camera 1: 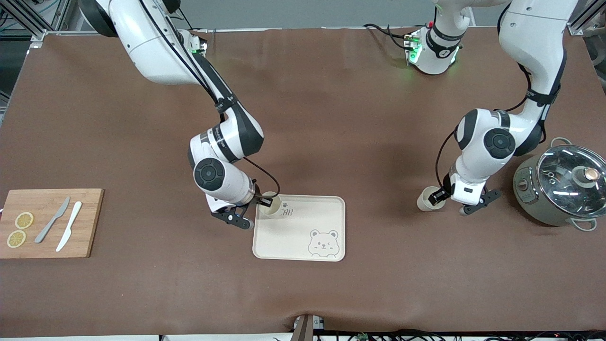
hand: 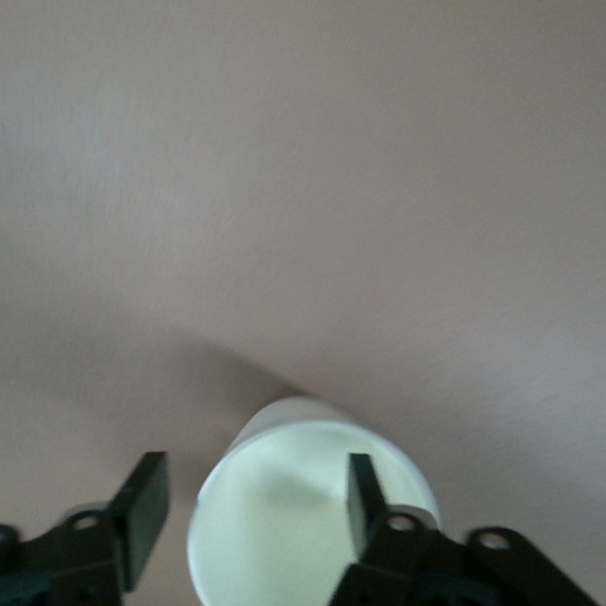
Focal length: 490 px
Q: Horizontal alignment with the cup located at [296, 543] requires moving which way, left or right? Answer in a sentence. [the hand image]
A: Horizontally, the cup located at [296, 543] is offset from the gripper to the right.
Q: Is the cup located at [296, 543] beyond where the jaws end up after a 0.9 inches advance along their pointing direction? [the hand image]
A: yep
